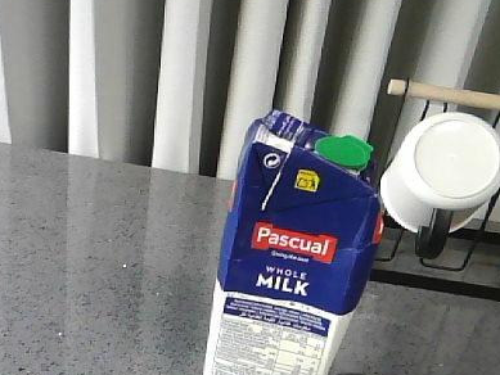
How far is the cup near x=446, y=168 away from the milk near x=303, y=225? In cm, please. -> Around 24.5 centimetres.
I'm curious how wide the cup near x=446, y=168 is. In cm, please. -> Around 11.8 centimetres.
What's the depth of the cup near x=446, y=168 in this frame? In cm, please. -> Around 53.5 centimetres.
